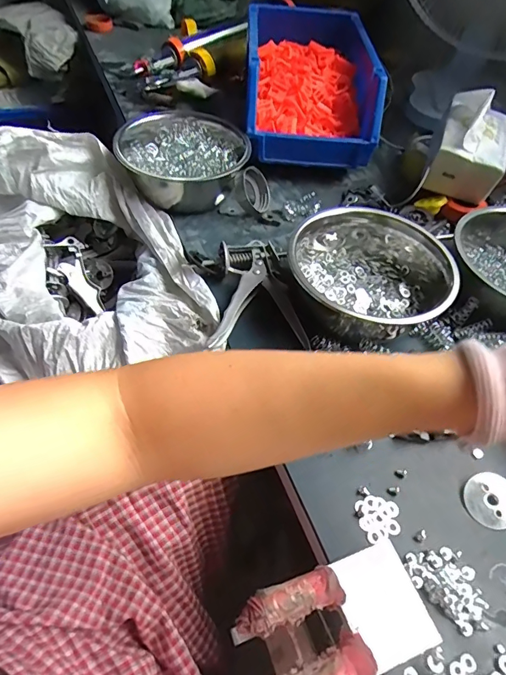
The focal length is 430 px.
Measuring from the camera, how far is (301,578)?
0.32 meters

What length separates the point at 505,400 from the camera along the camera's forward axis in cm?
19.8

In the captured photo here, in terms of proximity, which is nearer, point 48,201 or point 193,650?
point 193,650

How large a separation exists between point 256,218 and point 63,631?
20.12 inches

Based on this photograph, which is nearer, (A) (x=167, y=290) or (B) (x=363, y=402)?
(B) (x=363, y=402)

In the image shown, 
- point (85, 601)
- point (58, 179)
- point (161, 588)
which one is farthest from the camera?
point (58, 179)

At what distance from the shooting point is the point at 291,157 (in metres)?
0.63

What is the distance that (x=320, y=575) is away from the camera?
31.8 centimetres

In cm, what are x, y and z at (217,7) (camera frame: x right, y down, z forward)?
(-7.3, -66.9, 87.1)

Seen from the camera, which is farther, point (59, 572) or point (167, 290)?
point (167, 290)

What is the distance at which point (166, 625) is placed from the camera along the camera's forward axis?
1.317 ft

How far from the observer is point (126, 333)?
481 millimetres

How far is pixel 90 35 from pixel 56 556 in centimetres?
88.0

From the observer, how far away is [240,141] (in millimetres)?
572

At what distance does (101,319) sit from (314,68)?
19.90 inches

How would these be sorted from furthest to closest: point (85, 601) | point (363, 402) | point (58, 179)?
1. point (58, 179)
2. point (85, 601)
3. point (363, 402)

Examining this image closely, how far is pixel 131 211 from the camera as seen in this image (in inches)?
22.40

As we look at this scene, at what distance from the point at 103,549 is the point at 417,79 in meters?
0.95

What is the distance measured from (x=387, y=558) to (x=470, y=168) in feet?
1.65

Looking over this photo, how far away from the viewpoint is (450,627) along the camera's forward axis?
0.33 meters

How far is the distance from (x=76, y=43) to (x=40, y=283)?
0.60 metres

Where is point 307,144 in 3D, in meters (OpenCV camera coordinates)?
(0.077, -0.276, 0.614)

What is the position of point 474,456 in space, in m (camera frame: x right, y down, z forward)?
(0.215, 0.116, 0.416)
